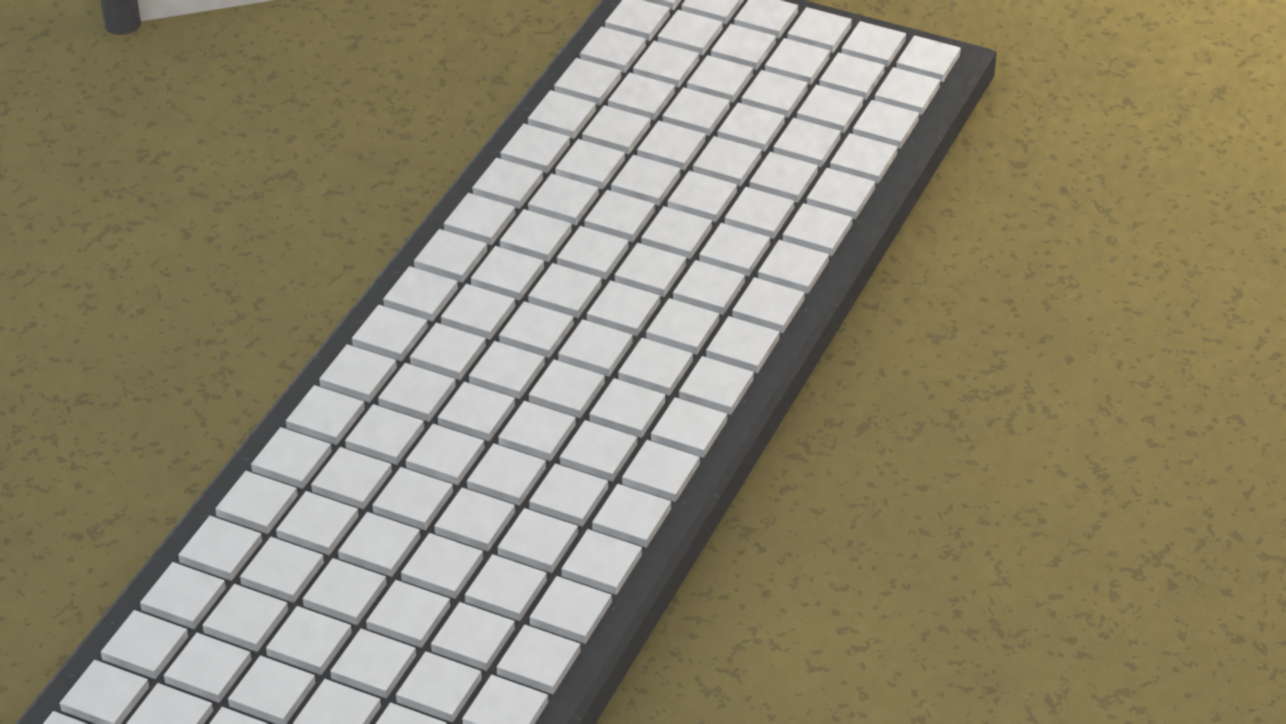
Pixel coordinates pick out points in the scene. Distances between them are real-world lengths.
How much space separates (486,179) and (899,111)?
13.4cm

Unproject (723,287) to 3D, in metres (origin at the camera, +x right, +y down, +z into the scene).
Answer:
(0.024, -0.022, 0.846)

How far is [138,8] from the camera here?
3.173 feet

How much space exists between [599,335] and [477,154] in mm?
98

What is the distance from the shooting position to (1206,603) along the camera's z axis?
0.78m

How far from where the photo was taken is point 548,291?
0.84 metres

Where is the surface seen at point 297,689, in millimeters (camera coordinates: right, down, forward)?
(-88, 83, 731)

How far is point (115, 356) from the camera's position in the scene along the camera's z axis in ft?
2.78

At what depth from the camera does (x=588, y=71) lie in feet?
3.03

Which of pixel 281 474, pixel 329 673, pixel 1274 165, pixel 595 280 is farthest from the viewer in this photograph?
pixel 1274 165

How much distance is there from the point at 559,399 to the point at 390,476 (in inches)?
2.12

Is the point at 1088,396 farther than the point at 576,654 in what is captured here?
Yes

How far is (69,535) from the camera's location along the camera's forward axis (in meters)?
0.80

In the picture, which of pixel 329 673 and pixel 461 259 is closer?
pixel 329 673

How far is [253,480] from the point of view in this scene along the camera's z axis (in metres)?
0.79

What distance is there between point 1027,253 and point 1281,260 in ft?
0.26

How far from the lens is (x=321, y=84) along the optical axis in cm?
94.7

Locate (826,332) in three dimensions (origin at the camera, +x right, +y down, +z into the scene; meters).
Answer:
(0.054, -0.009, 0.842)

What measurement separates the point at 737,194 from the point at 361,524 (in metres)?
0.18

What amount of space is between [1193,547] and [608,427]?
0.17 metres

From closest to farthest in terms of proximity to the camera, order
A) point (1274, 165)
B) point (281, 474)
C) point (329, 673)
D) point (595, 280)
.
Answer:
point (329, 673) < point (281, 474) < point (595, 280) < point (1274, 165)

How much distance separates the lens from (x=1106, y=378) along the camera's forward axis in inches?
33.12
